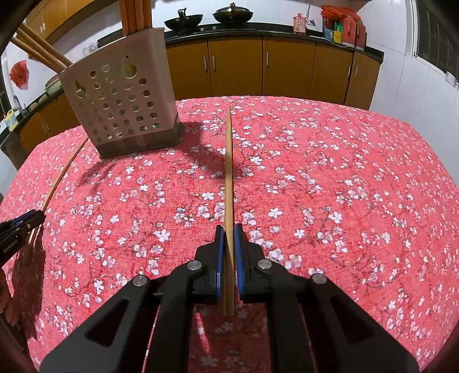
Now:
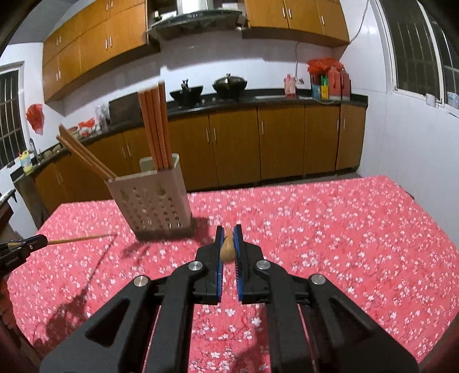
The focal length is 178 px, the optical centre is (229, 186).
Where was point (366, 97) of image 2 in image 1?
[382, 52]
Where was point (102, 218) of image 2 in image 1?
[69, 145]
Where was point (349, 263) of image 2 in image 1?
[400, 205]
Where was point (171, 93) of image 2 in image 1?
[165, 22]
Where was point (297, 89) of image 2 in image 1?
[307, 30]
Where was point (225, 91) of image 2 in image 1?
[227, 21]
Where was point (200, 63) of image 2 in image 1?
out of view
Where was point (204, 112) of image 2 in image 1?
[202, 38]
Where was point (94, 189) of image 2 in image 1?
hidden
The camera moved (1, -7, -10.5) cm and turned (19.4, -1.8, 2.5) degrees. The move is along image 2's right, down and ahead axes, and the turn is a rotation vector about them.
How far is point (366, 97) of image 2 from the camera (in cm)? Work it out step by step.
Same point in image 1: (382, 52)
Lens distortion: too large to triangulate
Depth by eye ≈ 118.2 cm
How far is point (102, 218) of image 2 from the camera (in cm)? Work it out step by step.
Same point in image 1: (69, 145)
Lens distortion: too large to triangulate
Depth by eye ≈ 38.1 cm
